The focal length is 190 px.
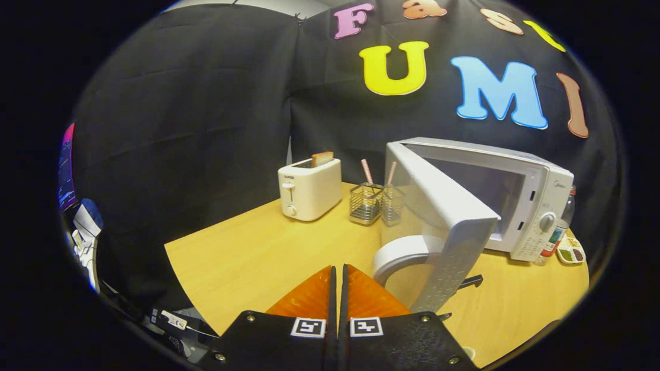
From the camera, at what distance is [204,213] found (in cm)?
75.3

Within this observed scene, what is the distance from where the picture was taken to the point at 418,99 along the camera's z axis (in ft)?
2.00

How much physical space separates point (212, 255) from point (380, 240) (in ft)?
1.34

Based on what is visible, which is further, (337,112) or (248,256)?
(337,112)

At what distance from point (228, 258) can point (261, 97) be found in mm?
834

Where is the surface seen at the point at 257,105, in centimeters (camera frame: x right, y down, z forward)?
(-35.6, -44.6, 82.5)

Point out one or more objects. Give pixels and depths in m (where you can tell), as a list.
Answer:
- wooden table (254, 254): 0.398 m
- white toaster (309, 188): 0.498 m
- bottle (557, 239)
- white microwave (530, 207)

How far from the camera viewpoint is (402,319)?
0.198 ft

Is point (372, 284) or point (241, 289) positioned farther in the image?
point (241, 289)

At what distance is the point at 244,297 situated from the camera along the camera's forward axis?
26.2 centimetres

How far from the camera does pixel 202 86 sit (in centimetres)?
59.5

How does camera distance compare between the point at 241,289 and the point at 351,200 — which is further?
the point at 351,200

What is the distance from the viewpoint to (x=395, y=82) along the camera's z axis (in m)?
0.64

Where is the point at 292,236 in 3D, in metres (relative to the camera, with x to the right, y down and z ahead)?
(-0.098, 0.151, 0.478)

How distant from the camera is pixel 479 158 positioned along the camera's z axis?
267 millimetres

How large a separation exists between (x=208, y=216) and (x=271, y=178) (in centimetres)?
39.9

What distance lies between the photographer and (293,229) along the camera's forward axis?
0.52 meters

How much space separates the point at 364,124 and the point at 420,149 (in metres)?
0.49
